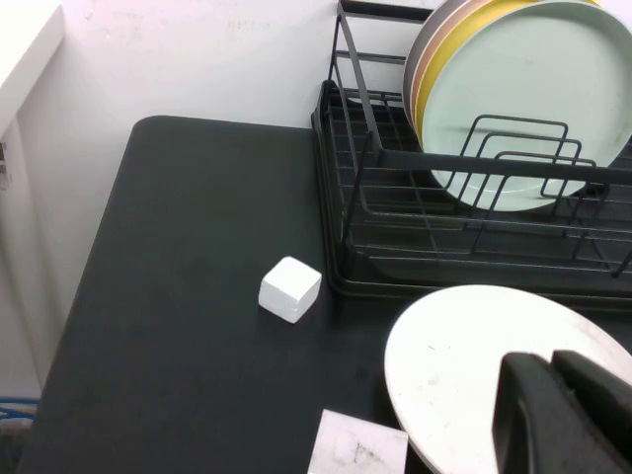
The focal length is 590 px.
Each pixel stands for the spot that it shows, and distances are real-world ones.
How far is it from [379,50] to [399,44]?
2.3 cm

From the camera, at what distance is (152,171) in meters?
0.598

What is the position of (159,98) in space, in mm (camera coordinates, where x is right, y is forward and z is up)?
(-177, 694, 171)

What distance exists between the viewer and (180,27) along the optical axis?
25.33 inches

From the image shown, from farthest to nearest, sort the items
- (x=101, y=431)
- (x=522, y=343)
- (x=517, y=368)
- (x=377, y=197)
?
(x=377, y=197)
(x=522, y=343)
(x=101, y=431)
(x=517, y=368)

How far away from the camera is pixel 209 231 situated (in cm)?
53.4

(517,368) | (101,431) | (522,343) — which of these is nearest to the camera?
(517,368)

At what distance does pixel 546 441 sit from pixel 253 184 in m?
0.536

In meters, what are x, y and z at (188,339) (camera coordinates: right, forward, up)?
(-0.090, 0.434, -0.068)

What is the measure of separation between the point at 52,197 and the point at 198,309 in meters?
0.419

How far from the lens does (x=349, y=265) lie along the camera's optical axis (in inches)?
18.84

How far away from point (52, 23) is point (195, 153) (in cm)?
19.5

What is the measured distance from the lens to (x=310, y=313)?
46.8 cm

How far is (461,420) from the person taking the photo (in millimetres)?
402

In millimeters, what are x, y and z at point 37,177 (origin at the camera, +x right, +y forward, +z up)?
(-346, 755, 86)

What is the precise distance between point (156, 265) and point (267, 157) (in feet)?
0.667

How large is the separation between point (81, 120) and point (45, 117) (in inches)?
1.57

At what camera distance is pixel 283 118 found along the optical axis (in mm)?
717

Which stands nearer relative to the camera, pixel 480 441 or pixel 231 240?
pixel 480 441

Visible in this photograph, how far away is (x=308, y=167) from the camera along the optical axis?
637 mm

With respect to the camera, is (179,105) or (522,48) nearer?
(522,48)

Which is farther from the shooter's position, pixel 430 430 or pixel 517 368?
pixel 430 430

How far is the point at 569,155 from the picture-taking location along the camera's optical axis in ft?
1.887
